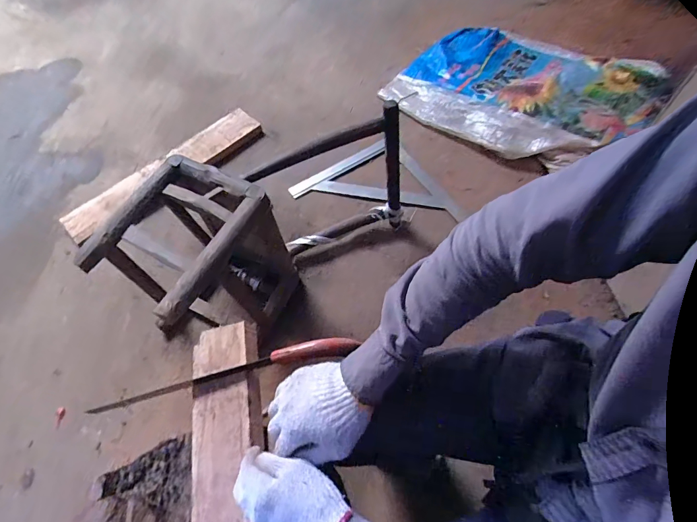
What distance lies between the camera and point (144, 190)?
31.40 inches

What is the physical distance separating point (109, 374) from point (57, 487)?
0.816 ft

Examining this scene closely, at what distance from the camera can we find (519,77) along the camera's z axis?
1414 mm

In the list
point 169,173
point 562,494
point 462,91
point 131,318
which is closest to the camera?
point 562,494

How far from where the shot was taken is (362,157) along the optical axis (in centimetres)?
124.6

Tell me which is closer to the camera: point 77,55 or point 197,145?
point 197,145

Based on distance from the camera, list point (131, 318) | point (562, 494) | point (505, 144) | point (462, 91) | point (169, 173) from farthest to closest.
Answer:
point (462, 91)
point (505, 144)
point (131, 318)
point (169, 173)
point (562, 494)

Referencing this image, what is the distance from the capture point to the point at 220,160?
1.31 m

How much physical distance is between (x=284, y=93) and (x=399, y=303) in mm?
1270

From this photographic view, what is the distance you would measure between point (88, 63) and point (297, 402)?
1786 mm

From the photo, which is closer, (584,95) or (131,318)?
(131,318)

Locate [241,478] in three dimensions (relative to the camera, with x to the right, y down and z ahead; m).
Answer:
(-0.124, 0.253, 0.459)

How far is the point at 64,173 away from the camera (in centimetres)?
133.5

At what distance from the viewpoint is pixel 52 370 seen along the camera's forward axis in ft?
3.04

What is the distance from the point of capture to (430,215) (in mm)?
1160

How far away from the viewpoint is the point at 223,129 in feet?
4.44

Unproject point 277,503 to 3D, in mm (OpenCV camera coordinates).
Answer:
(-75, 258, 420)

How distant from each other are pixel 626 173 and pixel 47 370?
115.3cm

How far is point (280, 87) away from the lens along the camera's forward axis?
145.6 centimetres

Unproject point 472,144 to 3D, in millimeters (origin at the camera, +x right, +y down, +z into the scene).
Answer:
(406, -384, 1296)

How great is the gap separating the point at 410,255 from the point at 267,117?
0.88 m

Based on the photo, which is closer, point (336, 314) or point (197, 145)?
point (336, 314)

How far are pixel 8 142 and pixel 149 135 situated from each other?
1.540ft
